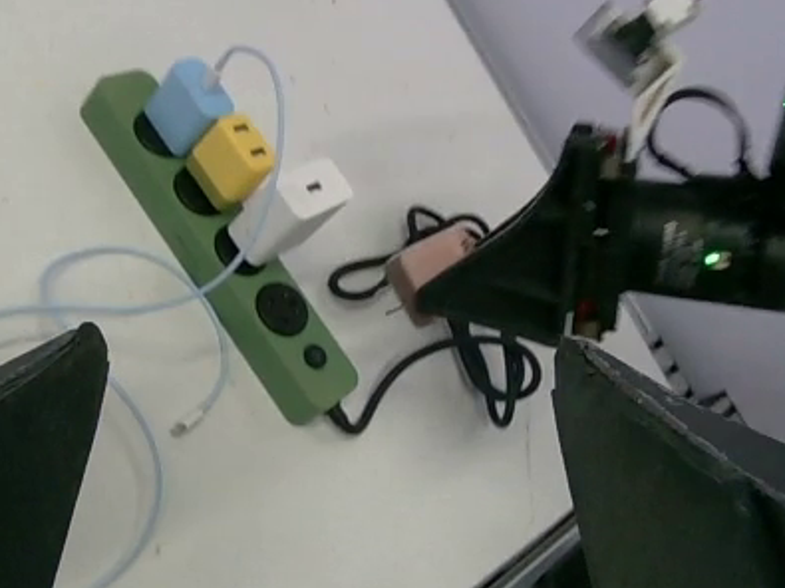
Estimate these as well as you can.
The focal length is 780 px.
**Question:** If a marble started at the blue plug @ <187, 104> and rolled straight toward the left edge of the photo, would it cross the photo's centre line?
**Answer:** no

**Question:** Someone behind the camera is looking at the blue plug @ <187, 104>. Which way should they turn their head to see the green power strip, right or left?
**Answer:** right

